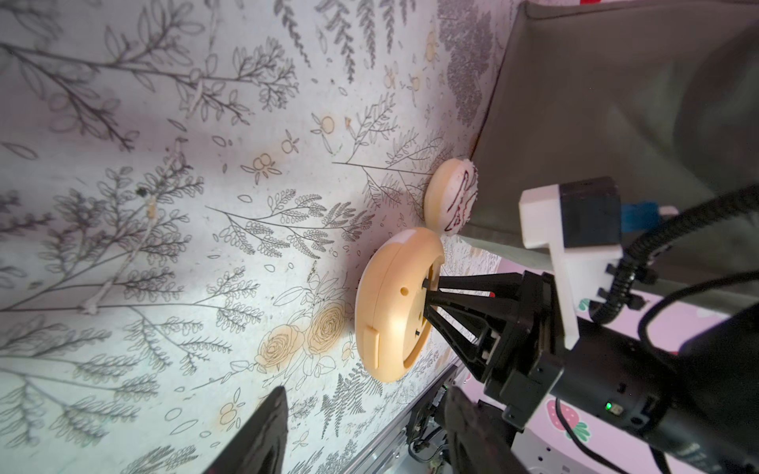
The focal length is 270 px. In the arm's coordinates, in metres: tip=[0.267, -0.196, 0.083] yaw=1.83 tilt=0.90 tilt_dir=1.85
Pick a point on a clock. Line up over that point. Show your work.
Clock: pixel (390, 312)
Where the gripper would land: (259, 310)
Offset right in the picture ≈ 0.057 m
Offset up in the picture ≈ -0.016 m
Picture right, in the arm's axes = (cos(yaw), sin(yaw)) = (cos(1.83), sin(1.83)) = (-0.256, 0.967)
Picture up, in the arm's axes = (-sin(yaw), cos(yaw)) = (-0.967, -0.256)
Move = offset right · picture right + offset up · picture up = 0.057 · (-0.256, 0.967) + (-0.016) · (-0.967, -0.256) = (0.001, 0.059) m
Goal = tip + move = (0.267, -0.196) + (0.001, 0.059) = (0.268, -0.137) m
Distance to move = √(0.001² + 0.059²) = 0.059 m
Lined up before the move (within 0.02 m)? 0.059 ≥ 0.02, so no
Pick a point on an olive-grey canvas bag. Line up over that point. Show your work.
Olive-grey canvas bag: pixel (595, 102)
Where the gripper would land: (259, 310)
Offset right in the picture ≈ 0.285 m
Offset up in the picture ≈ 0.091 m
Picture right, in the arm's axes = (cos(yaw), sin(yaw)) = (cos(1.83), sin(1.83)) = (-0.256, 0.967)
Picture up, in the arm's axes = (-sin(yaw), cos(yaw)) = (-0.967, -0.256)
Move = offset right · picture right + offset up · picture up = 0.285 · (-0.256, 0.967) + 0.091 · (-0.967, -0.256) = (-0.161, 0.252) m
Goal = tip + move = (0.267, -0.196) + (-0.161, 0.252) = (0.106, 0.056) m
Distance to move = √((-0.161)² + 0.252²) = 0.299 m
Lined up before the move (within 0.02 m)? 0.299 ≥ 0.02, so no
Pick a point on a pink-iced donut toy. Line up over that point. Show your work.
Pink-iced donut toy: pixel (451, 196)
Where the gripper would land: (259, 310)
Offset right in the picture ≈ 0.159 m
Offset up in the picture ≈ 0.025 m
Picture right, in the arm's axes = (cos(yaw), sin(yaw)) = (cos(1.83), sin(1.83)) = (-0.256, 0.967)
Picture up, in the arm's axes = (-sin(yaw), cos(yaw)) = (-0.967, -0.256)
Move = offset right · picture right + offset up · picture up = 0.159 · (-0.256, 0.967) + 0.025 · (-0.967, -0.256) = (-0.065, 0.147) m
Goal = tip + move = (0.267, -0.196) + (-0.065, 0.147) = (0.202, -0.049) m
Distance to move = √((-0.065)² + 0.147²) = 0.161 m
Lined up before the move (within 0.02 m)? 0.161 ≥ 0.02, so no
